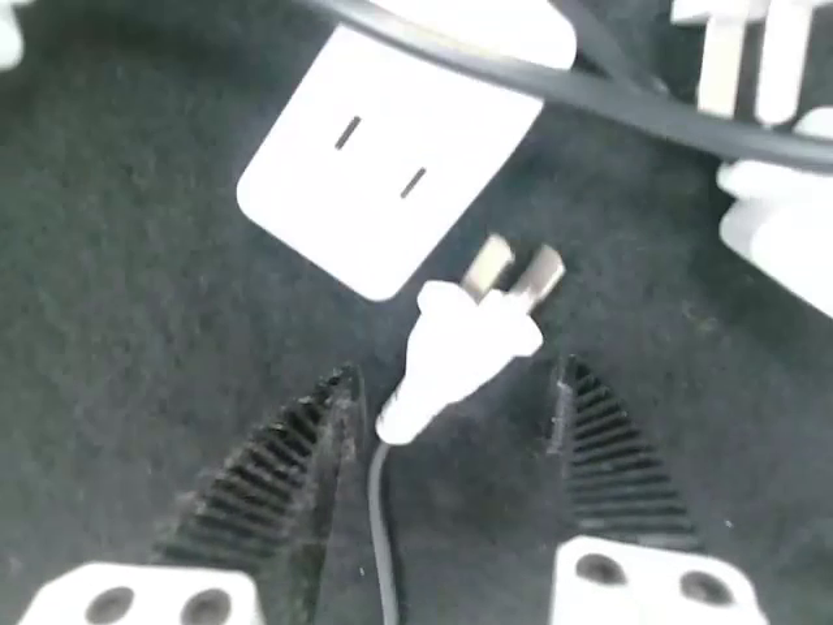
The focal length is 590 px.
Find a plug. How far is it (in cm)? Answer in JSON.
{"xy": [464, 339], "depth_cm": 11.9}
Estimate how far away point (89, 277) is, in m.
0.121
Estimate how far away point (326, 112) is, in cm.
9.7
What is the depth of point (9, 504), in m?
0.150
